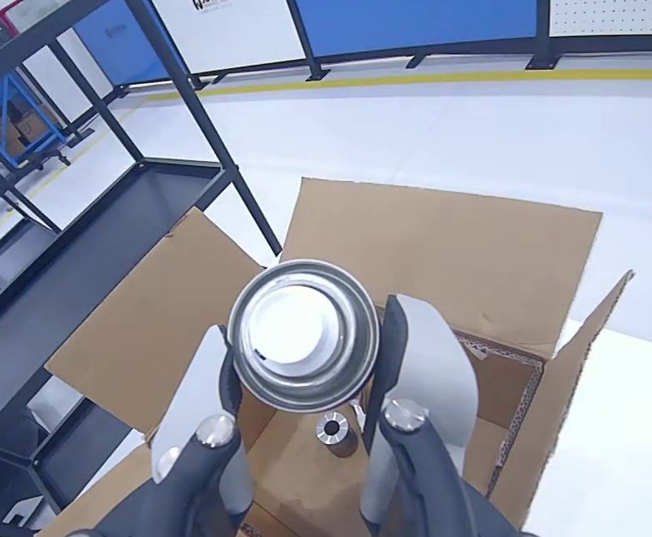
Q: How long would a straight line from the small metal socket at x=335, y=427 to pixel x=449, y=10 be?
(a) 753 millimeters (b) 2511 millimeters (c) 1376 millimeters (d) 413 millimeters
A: b
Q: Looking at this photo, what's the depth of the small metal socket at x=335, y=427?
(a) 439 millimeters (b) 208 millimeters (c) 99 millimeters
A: a
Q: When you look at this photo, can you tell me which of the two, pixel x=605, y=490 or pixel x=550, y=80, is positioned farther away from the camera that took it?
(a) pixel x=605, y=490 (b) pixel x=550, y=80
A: b
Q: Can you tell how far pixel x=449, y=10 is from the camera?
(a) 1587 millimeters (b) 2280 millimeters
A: b
